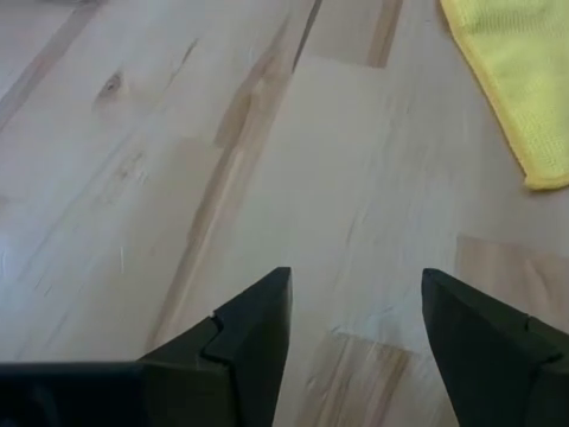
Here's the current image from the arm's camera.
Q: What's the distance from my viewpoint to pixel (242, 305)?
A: 82 millimetres
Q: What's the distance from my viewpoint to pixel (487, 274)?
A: 134 millimetres
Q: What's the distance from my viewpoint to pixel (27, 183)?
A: 170 millimetres
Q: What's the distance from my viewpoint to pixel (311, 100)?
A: 178 millimetres
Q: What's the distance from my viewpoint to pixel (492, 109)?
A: 167 millimetres
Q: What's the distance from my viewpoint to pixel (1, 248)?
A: 157 millimetres
